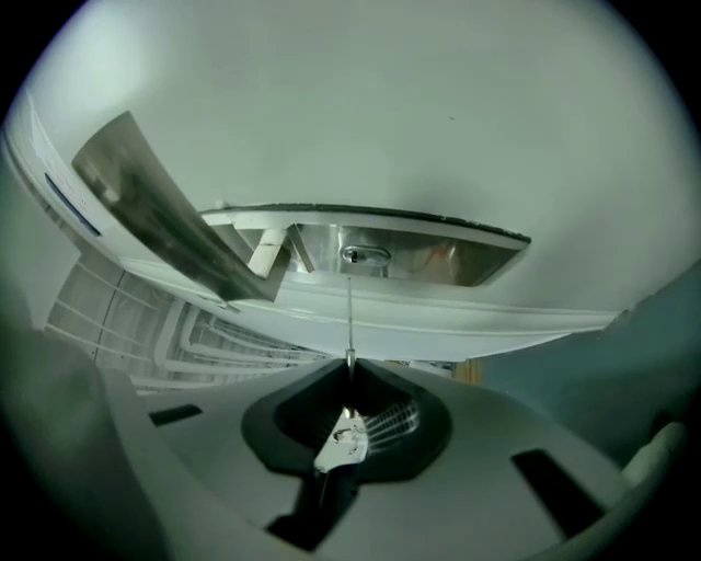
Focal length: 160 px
extra camera distance the spot at pixel (343, 239) compared to the spot at pixel (420, 157): 53 mm
distance from camera to the spot at pixel (397, 296): 215 mm
nearer item, the spot at pixel (237, 307) vs the spot at pixel (264, 219): The spot at pixel (264, 219)
farther of the spot at pixel (318, 141) and the spot at pixel (228, 180): The spot at pixel (228, 180)
the round keyhole at (366, 256) depth value: 128 mm
the spot at pixel (228, 180) → the spot at pixel (420, 157) length: 114 mm
straight-line distance the spot at pixel (343, 239) to the round keyhole at (366, 256): 24 mm
